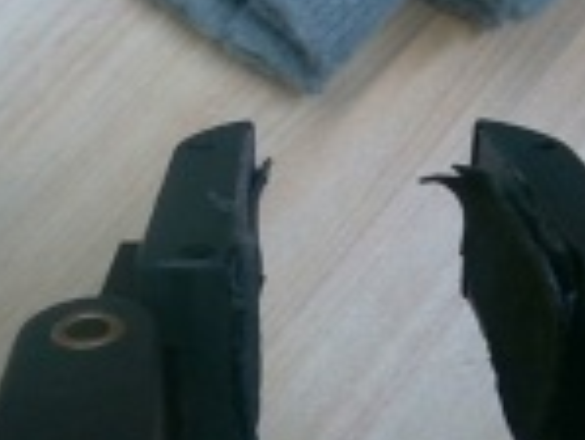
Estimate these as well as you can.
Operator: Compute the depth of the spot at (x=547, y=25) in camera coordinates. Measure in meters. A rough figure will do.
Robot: I'd estimate 0.20 meters.
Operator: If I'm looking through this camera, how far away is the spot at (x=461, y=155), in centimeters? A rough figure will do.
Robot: Around 19 centimeters.
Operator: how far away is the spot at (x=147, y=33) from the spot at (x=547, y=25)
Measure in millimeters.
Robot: My estimate is 95 millimeters.
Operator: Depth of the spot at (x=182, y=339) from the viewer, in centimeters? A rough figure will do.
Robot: Depth: 8 centimeters.
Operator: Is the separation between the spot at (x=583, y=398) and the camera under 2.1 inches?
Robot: No
